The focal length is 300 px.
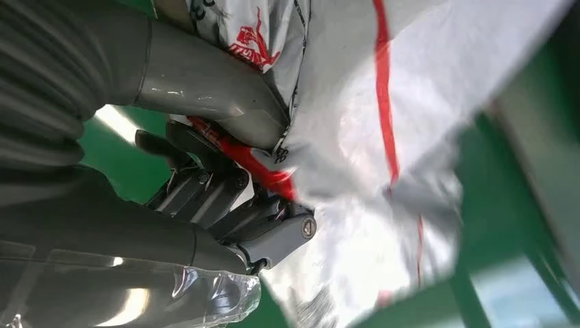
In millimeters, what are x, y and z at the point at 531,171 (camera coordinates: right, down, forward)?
(164, 3, 197)

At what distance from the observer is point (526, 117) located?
0.170 meters

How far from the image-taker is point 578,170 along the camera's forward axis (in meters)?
0.193

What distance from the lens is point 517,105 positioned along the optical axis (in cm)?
16.6

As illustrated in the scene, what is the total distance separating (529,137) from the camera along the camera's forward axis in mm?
179

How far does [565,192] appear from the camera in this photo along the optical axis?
20.7 centimetres

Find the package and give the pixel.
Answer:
[410, 137]

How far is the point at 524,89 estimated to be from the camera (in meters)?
0.158

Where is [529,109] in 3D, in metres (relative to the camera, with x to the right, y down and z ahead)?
(0.137, -0.033, 0.167)

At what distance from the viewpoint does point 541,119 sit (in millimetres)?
169

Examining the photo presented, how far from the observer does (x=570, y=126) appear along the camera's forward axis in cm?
17.0
